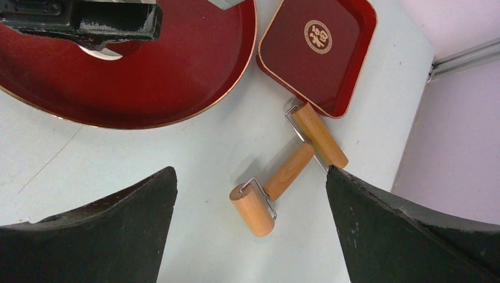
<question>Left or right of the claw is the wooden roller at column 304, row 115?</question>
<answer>right</answer>
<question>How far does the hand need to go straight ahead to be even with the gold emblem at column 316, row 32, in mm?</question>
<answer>301 mm</answer>
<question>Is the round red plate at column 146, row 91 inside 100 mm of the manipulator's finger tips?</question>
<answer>no</answer>
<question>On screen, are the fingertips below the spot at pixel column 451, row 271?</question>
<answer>no</answer>
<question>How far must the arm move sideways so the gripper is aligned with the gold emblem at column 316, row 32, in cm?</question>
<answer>10.1 cm to the right</answer>
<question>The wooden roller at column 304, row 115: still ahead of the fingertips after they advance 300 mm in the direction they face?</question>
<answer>no</answer>
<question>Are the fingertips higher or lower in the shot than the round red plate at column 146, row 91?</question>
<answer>lower</answer>
